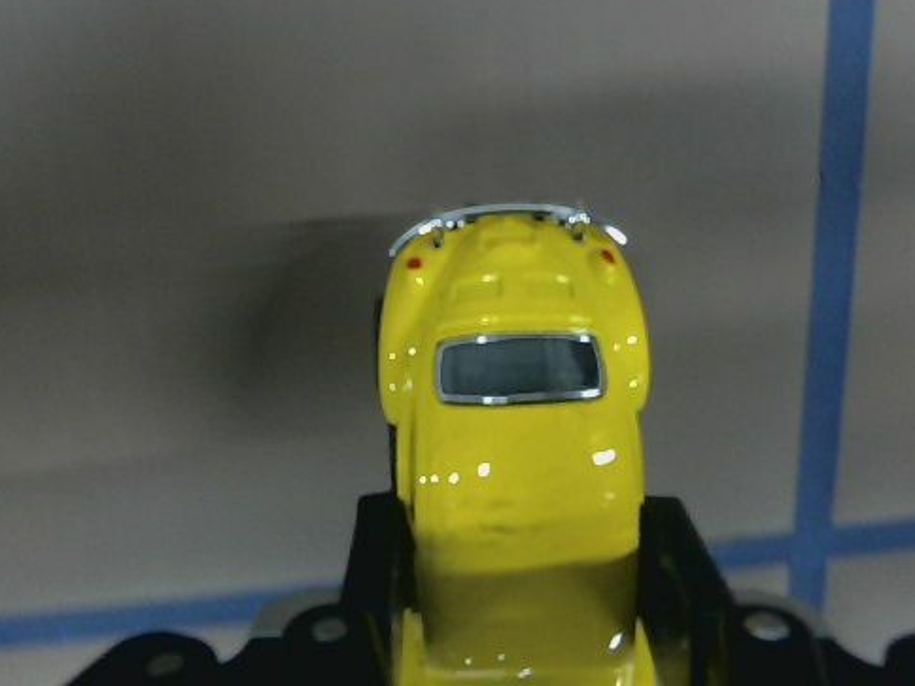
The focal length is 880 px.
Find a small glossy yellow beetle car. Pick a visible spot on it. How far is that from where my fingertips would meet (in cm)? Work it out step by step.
Where the fingertips would meet: pixel (517, 550), depth: about 16.0 cm
Small glossy yellow beetle car: pixel (513, 356), depth: about 14.1 cm
Forward = object depth - fingertip depth = 14.1 - 16.0 = -1.9 cm
Right of the fingertips: about -0.2 cm
Down from the fingertips: about -3.8 cm
Distance = sqrt(forward^2 + right^2 + down^2) = sqrt((-1.9)^2 + (-0.2)^2 + (-3.8)^2) = 4.3 cm
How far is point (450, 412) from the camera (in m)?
0.139
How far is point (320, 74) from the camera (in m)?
0.178
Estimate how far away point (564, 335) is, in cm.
14.2
